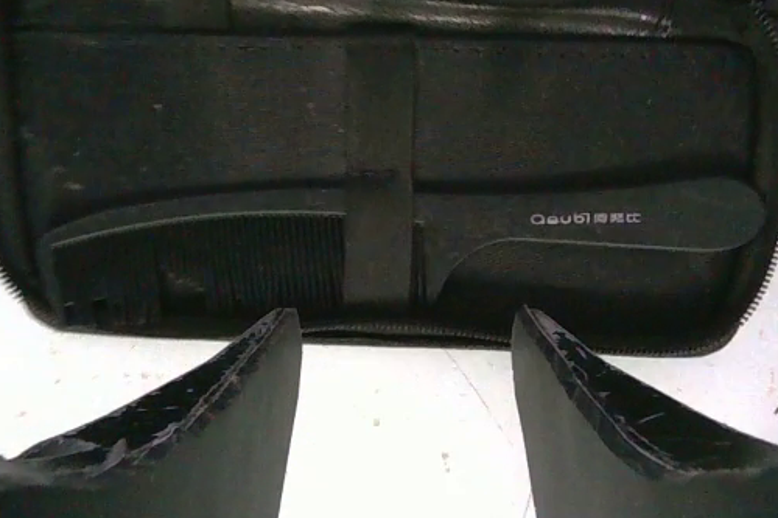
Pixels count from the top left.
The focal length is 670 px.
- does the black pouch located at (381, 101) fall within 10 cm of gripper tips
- yes
